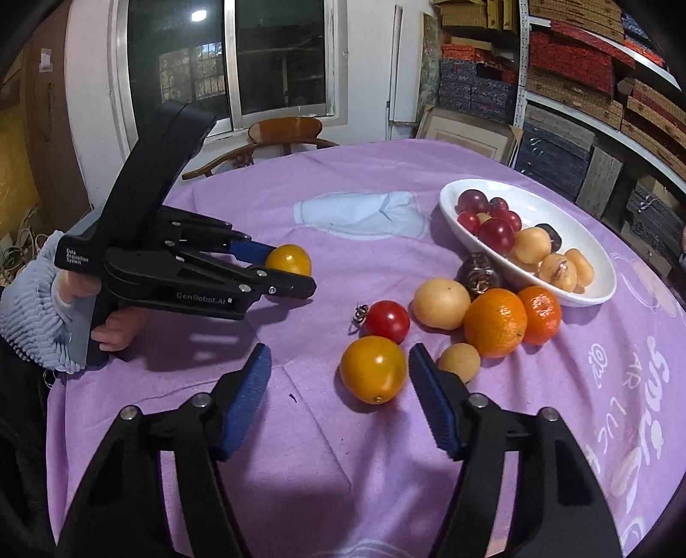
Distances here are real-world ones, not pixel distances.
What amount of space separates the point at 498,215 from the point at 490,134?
3.972 ft

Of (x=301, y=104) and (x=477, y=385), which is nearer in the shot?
(x=477, y=385)

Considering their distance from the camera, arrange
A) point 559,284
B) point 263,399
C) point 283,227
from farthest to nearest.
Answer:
point 283,227, point 559,284, point 263,399

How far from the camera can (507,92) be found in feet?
3.051

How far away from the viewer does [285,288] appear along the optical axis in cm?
16.9

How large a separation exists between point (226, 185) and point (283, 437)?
17.08 inches

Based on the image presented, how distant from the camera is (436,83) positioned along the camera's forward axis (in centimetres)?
127.9

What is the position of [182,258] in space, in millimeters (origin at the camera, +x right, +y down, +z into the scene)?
(-93, -15, 136)

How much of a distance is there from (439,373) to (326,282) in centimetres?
15.1

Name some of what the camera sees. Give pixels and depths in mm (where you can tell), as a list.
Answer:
- red fruit (387, 320): 167 mm
- orange fruit (372, 369): 133 mm
- white oval dish (600, 292)
- wooden chair (285, 129): 943 mm
- dark wrinkled fruit (479, 275): 192 mm
- pale round fruit (441, 303): 176 mm

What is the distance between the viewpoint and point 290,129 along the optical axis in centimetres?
94.1

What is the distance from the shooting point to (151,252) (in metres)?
0.115

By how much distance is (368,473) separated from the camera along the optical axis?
0.113m

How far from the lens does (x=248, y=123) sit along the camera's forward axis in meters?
1.112

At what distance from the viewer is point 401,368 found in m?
0.136

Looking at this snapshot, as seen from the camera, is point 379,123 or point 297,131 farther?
point 379,123

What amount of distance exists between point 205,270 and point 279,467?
0.388ft

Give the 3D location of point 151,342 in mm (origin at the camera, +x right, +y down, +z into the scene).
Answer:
(-156, 49, 173)
